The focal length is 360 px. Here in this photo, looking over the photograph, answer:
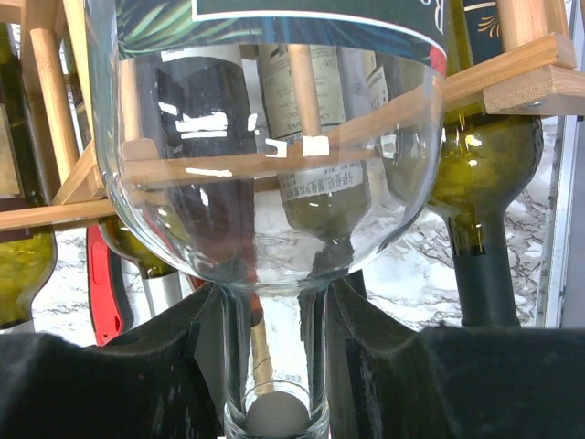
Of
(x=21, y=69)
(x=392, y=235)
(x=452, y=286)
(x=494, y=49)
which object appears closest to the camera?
(x=392, y=235)

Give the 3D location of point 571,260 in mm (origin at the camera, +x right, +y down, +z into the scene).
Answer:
(267, 37, 342)

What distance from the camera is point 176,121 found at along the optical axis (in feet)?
0.226

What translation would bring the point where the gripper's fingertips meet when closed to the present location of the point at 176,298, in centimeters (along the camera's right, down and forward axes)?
(-9.1, 4.3, 14.4)

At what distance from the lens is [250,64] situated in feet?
0.202

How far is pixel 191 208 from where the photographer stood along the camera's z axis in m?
0.076

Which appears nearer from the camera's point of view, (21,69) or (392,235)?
(392,235)

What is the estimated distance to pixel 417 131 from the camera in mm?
79

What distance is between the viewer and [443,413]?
0.033 meters

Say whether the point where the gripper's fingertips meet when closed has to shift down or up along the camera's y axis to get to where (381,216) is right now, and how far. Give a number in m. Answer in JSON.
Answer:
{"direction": "up", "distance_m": 0.021}

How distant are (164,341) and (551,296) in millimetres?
386

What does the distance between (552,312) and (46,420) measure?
1.364ft

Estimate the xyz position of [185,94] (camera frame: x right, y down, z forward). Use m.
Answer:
(-0.020, -0.024, 0.066)

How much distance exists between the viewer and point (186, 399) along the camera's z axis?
71 mm

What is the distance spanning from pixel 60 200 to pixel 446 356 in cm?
22.5

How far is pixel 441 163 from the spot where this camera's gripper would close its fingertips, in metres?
0.099

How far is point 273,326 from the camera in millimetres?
101

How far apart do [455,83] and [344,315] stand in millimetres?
94

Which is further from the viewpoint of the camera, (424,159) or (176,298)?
(176,298)

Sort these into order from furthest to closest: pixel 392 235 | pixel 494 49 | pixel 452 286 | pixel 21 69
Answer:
pixel 452 286, pixel 21 69, pixel 494 49, pixel 392 235

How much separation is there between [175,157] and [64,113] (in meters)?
0.187

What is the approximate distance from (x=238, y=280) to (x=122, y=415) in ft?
0.131

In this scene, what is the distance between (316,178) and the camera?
7.2cm

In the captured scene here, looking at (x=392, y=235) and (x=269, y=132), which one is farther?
(x=392, y=235)

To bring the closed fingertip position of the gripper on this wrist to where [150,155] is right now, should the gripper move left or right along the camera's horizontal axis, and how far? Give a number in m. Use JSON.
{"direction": "left", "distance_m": 0.024}

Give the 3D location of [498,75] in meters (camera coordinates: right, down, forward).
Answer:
(0.067, -0.048, 0.116)

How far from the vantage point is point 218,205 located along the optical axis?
0.244 ft
